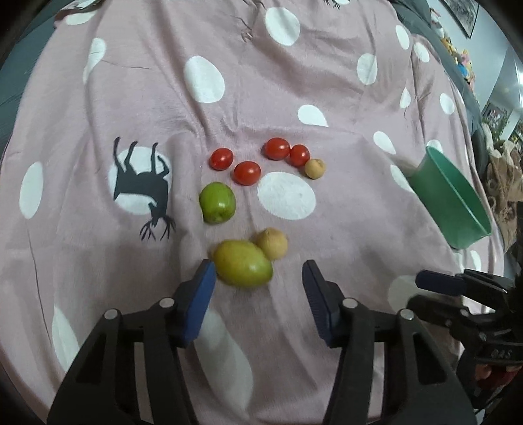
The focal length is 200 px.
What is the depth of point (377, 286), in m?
0.163
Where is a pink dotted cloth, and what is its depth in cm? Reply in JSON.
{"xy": [294, 82], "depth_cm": 27.8}
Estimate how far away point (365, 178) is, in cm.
25.8
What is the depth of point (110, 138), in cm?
14.6
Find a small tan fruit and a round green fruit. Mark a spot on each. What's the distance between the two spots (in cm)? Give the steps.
Small tan fruit: at (271, 243), depth ~ 15.9 cm
Round green fruit: at (217, 203), depth ~ 16.6 cm
Offset in the image plane ~ 5.5 cm
Depth offset = 16.6 - 15.9 = 0.7 cm
Distance = sqrt(offset in the image plane**2 + depth offset**2) = sqrt(5.5**2 + 0.7**2) = 5.5 cm
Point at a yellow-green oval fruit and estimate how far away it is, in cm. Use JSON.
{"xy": [244, 266], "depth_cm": 13.3}
